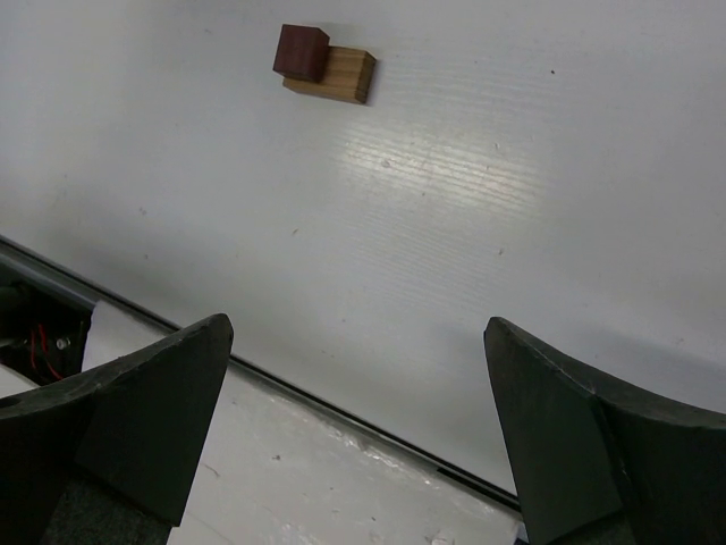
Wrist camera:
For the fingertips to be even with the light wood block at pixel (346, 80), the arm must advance 0.193 metres.
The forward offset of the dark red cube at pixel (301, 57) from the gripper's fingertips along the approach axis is 0.200 metres.
